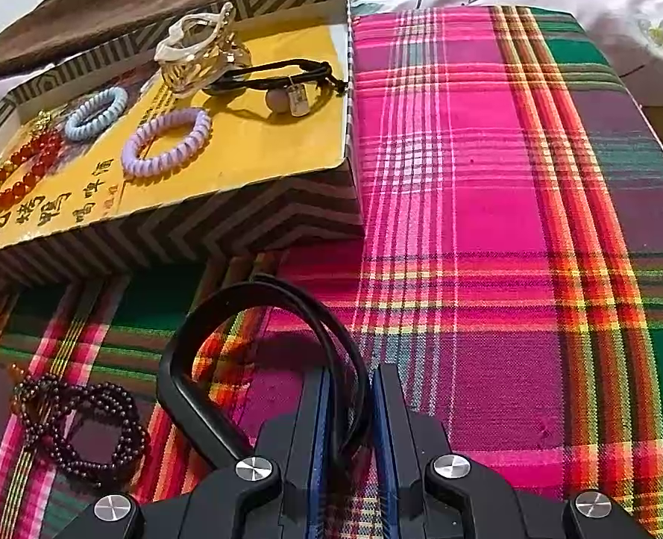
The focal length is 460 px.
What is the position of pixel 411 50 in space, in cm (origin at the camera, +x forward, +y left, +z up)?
(25.3, -4.8, 13.2)

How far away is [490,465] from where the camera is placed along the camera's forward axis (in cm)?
11.0

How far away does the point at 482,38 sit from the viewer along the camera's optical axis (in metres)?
0.25

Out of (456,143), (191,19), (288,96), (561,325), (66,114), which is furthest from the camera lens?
(66,114)

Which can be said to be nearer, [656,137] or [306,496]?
[306,496]

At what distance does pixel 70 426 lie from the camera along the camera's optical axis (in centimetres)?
14.3

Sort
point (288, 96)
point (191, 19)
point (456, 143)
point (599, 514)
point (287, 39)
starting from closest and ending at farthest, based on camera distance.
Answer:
point (599, 514) < point (456, 143) < point (288, 96) < point (191, 19) < point (287, 39)

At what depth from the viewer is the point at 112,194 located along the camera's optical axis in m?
0.22

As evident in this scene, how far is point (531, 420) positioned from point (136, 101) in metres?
0.30

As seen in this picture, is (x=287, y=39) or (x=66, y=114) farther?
(x=66, y=114)

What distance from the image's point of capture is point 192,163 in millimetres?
220

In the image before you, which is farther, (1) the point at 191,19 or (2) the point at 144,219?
(1) the point at 191,19

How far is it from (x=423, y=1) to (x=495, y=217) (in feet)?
1.21

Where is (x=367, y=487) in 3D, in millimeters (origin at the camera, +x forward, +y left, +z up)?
(114, -9, -59)

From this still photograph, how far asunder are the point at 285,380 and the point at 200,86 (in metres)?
0.18

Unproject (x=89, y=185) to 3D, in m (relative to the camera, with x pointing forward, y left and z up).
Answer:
(0.233, 0.138, 0.047)

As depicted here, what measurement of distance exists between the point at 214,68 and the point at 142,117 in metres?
0.06

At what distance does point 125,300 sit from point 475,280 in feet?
0.45

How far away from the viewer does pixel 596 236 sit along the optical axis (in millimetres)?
145

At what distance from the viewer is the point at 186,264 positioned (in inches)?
7.09

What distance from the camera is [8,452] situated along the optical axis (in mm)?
142

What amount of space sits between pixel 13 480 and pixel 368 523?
0.14 meters

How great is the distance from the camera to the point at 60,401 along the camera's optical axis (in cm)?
14.8
